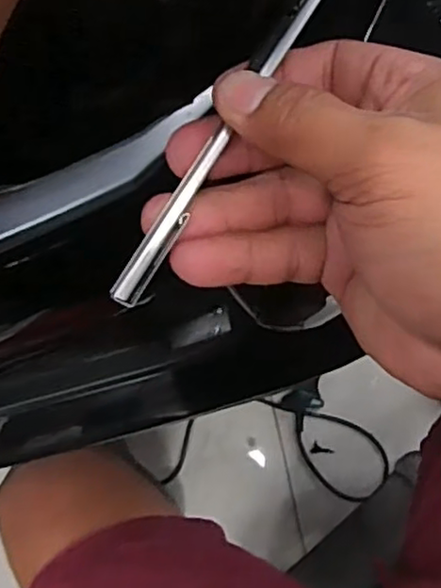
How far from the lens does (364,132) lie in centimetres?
14.7

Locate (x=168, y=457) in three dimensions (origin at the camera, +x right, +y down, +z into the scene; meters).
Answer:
(-0.072, 0.252, 1.068)

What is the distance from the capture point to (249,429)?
106.2 cm

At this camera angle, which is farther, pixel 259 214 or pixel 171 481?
pixel 171 481

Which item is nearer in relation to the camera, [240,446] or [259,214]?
[259,214]

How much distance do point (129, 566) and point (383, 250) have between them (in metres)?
0.463

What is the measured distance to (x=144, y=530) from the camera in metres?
0.571

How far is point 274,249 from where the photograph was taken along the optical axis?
192 millimetres

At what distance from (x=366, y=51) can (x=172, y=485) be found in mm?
957

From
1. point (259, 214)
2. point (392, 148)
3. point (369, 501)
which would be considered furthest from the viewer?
point (369, 501)

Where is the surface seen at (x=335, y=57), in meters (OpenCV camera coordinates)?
(0.036, -0.074, 0.189)

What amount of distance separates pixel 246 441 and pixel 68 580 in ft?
1.734

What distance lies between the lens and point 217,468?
1058 millimetres

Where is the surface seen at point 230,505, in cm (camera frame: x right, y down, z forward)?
(2.5, 32.5, 104.7)

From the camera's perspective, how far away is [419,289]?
0.144m

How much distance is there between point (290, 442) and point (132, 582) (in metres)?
0.548

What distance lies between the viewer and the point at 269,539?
1.030 metres

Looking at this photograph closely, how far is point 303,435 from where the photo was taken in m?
1.047

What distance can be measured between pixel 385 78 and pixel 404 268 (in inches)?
2.55

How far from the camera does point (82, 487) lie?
612mm

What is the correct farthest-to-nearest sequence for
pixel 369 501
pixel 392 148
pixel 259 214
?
pixel 369 501 → pixel 259 214 → pixel 392 148

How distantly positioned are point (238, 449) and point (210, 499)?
0.279 feet

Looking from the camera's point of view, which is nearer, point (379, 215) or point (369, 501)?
point (379, 215)
